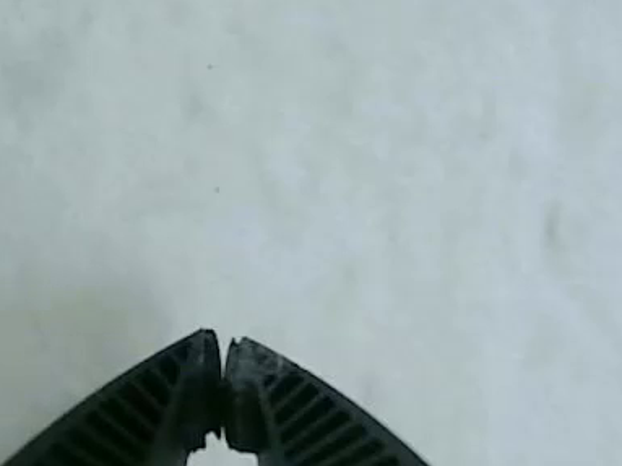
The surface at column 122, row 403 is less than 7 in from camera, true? Yep
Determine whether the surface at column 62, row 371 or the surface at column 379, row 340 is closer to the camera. surface at column 62, row 371
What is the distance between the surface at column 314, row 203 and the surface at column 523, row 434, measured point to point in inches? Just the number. 3.2
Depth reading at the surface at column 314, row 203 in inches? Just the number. 7.3
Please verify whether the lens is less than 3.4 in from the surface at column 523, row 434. Nope
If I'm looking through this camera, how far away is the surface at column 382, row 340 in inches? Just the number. 7.3
